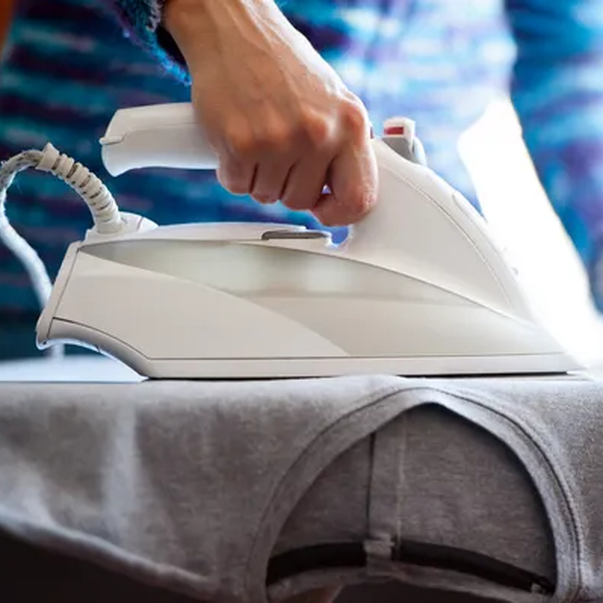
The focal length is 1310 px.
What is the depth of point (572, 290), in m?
0.990
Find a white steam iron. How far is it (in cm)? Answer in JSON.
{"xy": [284, 275], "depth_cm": 66.7}
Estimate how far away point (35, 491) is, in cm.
49.8
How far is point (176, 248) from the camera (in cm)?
67.7
